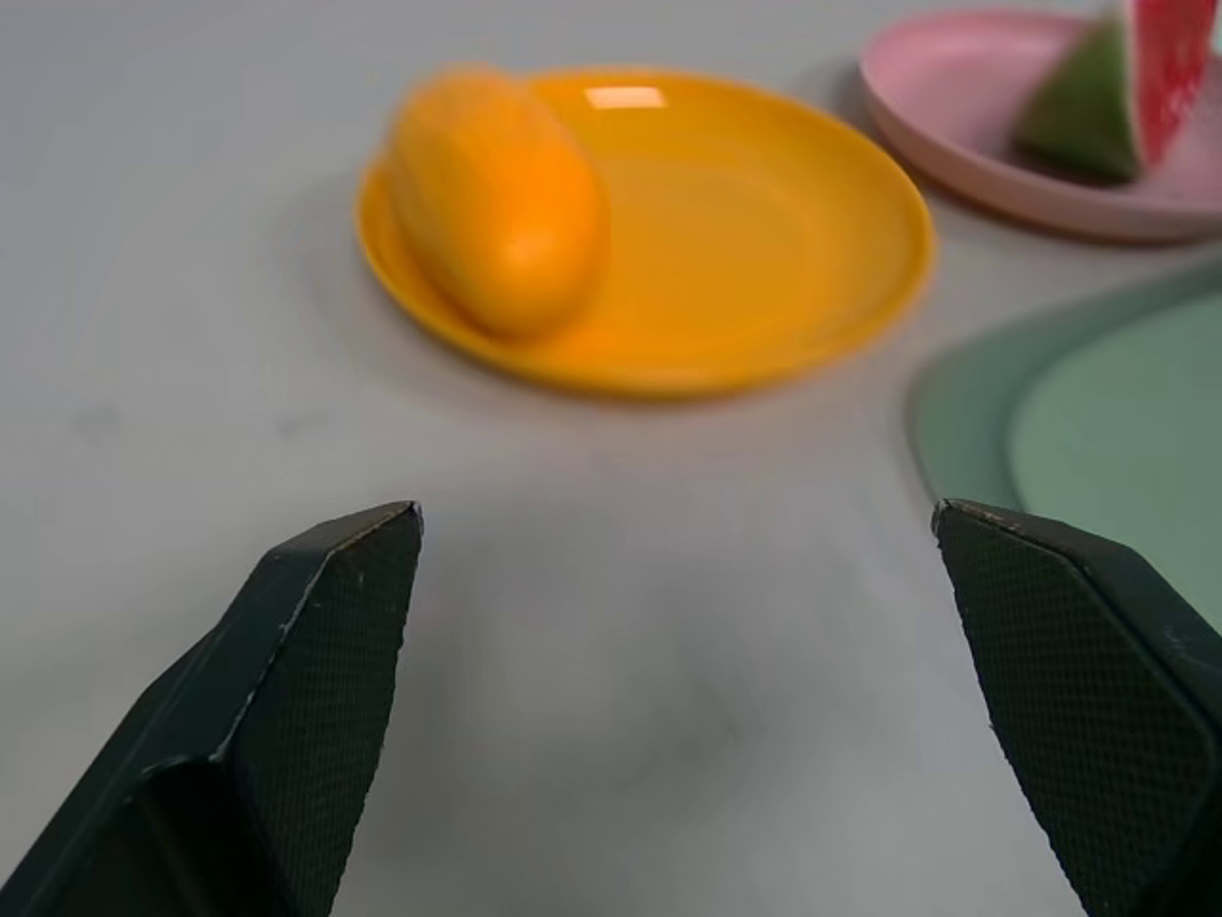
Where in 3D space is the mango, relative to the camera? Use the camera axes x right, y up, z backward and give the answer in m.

(-0.030, 0.070, -0.201)

